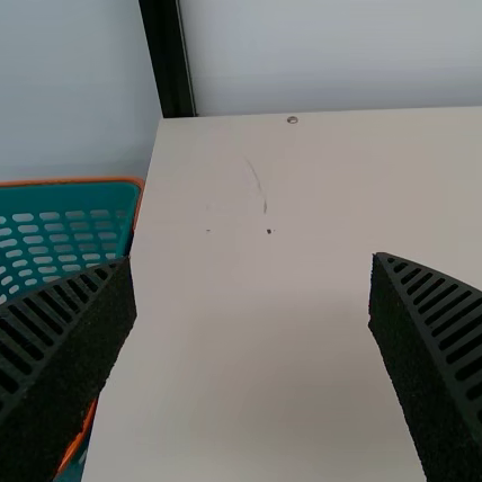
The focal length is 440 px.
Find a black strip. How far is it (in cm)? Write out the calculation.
Pixel: (161, 23)
Edge pixels: (151, 61), (185, 54)
Apparent size = √((185 - 151)² + (61 - 54)²) = 35 px
Real size ≈ 4.1 cm
Depth = focal length × real size / apparent size = 440 × 4.1 / 35 = 51.5 cm
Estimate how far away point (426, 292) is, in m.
0.110
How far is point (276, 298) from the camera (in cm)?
36.9
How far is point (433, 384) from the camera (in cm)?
9.0
